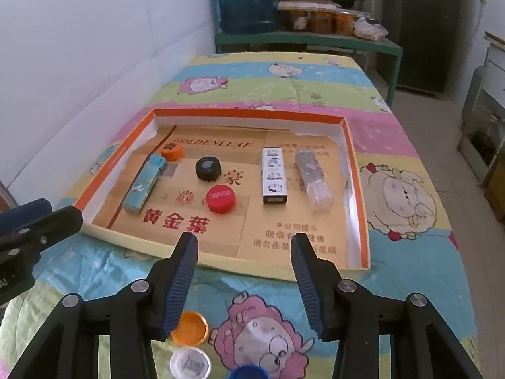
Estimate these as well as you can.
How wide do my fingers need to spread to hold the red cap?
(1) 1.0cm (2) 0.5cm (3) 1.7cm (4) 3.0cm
4
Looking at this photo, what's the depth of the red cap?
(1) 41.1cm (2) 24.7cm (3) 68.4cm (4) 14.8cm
2
